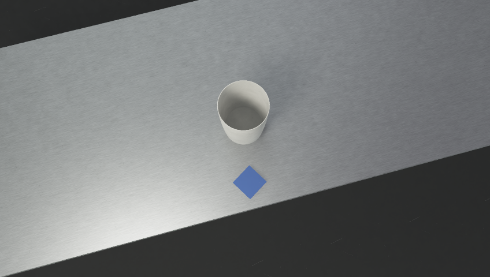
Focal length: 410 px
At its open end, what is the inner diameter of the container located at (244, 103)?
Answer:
about 12.5 centimetres
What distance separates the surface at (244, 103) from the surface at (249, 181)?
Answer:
about 22.3 centimetres
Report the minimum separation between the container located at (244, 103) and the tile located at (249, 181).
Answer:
about 6.2 centimetres
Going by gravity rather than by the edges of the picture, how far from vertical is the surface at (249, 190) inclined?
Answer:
about 90°
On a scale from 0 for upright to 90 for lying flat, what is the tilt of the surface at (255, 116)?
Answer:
about 89°
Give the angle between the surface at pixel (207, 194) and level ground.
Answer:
about 0°
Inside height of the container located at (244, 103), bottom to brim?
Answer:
about 21.0 centimetres
